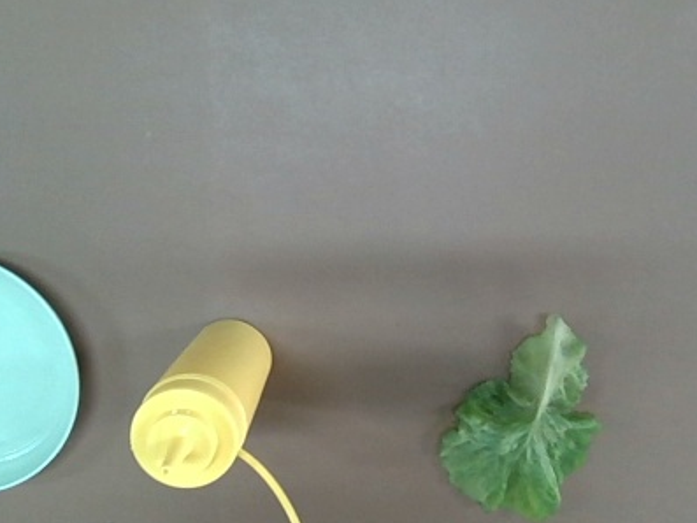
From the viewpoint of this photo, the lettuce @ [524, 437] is 53.1 cm away.
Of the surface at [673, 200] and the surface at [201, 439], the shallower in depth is the surface at [201, 439].
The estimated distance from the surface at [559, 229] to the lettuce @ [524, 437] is 16.8 cm.
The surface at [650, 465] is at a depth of 55.1 cm.
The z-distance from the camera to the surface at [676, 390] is 53.9 cm.
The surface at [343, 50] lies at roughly 50.9 cm from the camera.
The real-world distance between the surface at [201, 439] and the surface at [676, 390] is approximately 38.7 cm.
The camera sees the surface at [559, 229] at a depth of 52.3 cm.
